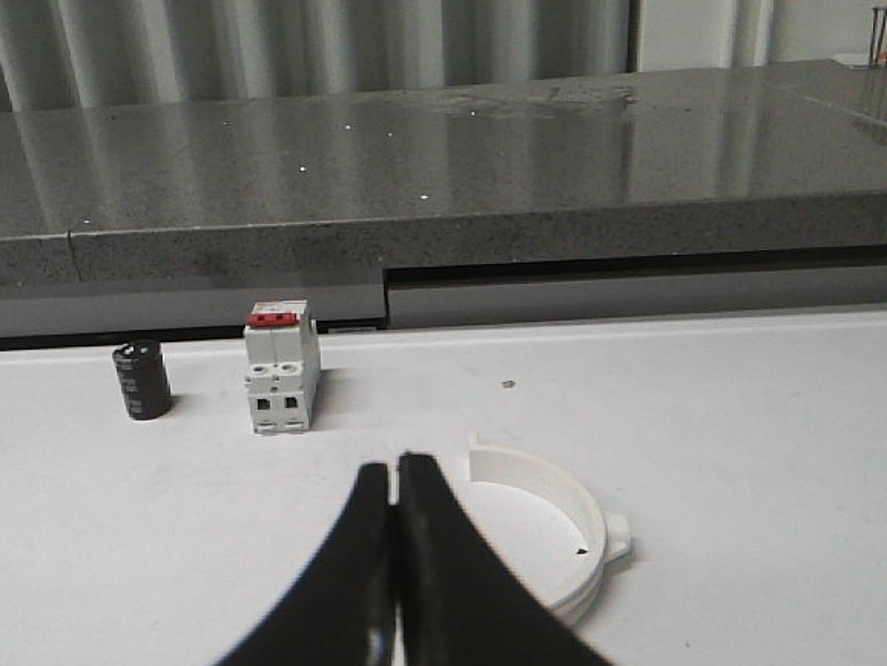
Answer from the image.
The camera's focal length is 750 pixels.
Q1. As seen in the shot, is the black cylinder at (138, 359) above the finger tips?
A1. Yes.

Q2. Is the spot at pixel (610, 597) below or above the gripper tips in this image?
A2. The spot at pixel (610, 597) appears below the gripper tips in the image.

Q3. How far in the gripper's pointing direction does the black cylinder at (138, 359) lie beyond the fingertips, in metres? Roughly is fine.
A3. I'd say 0.35 m.

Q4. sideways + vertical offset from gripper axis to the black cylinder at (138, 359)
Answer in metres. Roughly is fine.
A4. It's 0.17 m to the left and 0.13 m down in the gripper's frame.

